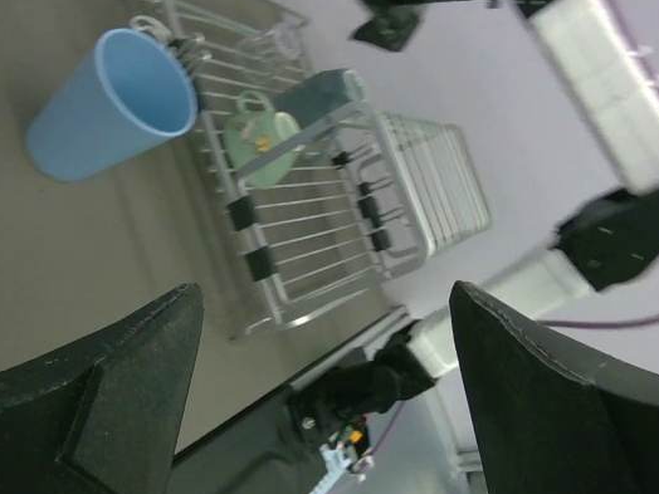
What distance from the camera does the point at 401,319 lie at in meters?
0.893

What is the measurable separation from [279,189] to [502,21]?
0.451m

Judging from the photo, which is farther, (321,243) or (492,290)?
(321,243)

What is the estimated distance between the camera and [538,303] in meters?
0.474

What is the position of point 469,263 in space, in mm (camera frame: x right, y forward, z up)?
(243, 855, -28)

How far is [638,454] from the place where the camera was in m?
0.060

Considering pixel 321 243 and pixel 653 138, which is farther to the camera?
pixel 321 243

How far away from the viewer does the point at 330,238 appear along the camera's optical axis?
2.535 feet

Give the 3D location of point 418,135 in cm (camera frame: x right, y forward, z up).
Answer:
(9.6, 53.1, 12.2)

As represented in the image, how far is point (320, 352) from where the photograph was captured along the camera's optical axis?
662mm

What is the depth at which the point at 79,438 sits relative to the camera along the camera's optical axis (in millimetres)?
77

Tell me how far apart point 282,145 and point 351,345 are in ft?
1.202

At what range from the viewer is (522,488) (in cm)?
9.6

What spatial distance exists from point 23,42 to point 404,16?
0.380 meters

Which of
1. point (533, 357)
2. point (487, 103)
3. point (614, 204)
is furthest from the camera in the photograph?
point (487, 103)

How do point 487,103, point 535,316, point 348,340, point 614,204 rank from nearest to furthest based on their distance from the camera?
point 614,204 < point 535,316 < point 348,340 < point 487,103

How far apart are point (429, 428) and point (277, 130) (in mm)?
583

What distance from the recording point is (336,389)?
60.7 cm

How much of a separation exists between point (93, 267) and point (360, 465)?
421 millimetres

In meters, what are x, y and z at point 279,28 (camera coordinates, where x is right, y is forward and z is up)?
(-0.063, 0.611, 0.277)

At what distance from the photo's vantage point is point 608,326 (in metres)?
0.768

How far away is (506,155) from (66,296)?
674 millimetres

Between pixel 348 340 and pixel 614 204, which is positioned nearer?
pixel 614 204
